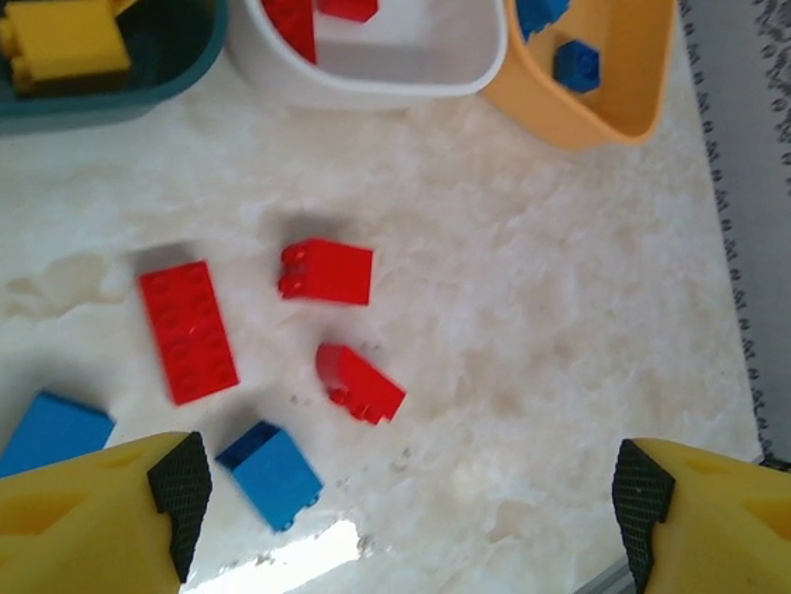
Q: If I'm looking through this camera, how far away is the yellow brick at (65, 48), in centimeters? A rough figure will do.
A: 23 cm
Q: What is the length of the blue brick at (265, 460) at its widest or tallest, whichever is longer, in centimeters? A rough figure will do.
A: 5 cm
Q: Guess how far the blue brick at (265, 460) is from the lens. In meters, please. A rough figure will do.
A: 0.26 m
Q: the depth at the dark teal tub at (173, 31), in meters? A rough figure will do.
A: 0.27 m
